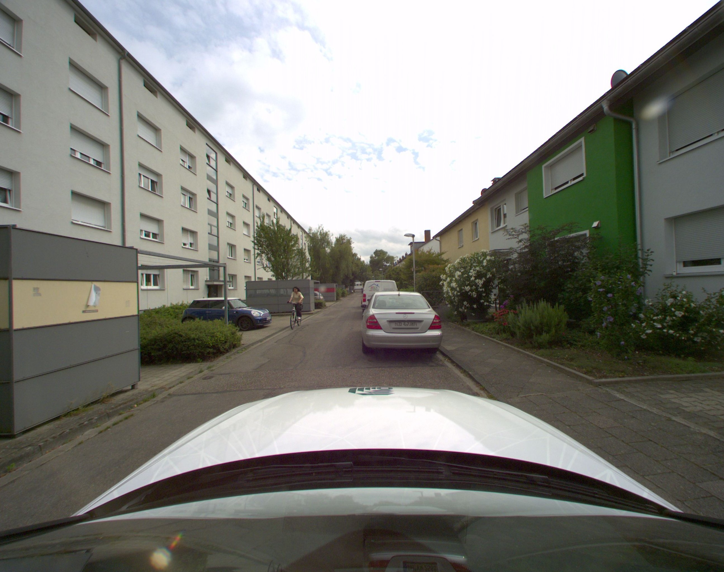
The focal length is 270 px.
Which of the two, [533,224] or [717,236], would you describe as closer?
[717,236]

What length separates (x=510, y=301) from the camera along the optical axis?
9.56m

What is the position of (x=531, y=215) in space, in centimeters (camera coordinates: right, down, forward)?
(625, -259, 1032)

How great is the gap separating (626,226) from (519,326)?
4.05 meters

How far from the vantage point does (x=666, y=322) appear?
4.72 m

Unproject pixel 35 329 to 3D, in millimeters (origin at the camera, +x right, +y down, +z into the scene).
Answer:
(-3790, 511, 3091)

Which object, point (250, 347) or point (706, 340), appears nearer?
point (706, 340)

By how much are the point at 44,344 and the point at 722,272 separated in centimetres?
1088

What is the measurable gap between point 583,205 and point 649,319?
13.8 ft

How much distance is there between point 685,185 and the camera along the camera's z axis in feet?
19.3

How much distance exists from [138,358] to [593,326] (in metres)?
7.93

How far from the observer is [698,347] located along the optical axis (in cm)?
481

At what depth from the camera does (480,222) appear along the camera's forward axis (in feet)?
52.3

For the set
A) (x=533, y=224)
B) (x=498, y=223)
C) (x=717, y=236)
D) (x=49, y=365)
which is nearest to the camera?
(x=49, y=365)

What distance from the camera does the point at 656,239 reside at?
6.46 metres

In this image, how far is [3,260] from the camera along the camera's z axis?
2950 mm

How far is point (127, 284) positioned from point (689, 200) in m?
10.9

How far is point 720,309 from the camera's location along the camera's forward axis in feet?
14.4

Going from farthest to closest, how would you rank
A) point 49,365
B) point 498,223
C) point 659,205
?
1. point 498,223
2. point 659,205
3. point 49,365

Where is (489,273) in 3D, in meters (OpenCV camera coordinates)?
(4.00, -0.36, 8.83)

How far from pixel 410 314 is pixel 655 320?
4.31 meters

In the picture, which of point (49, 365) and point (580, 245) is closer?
point (49, 365)

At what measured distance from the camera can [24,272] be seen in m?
2.99
